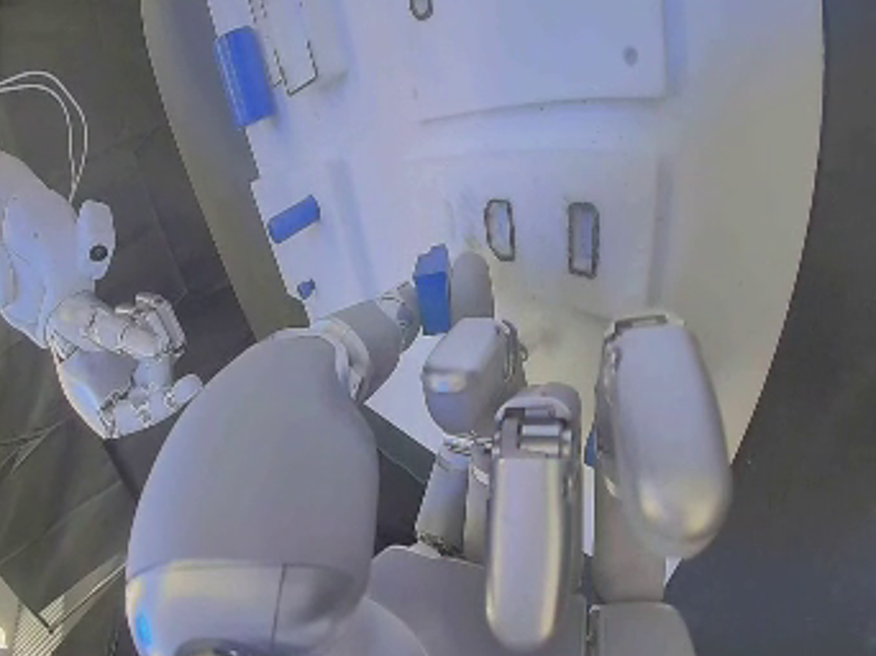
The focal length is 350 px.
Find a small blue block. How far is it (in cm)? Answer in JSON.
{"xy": [242, 62], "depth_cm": 20.5}
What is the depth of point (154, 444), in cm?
106.6
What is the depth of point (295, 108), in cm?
22.0
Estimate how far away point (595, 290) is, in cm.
12.3
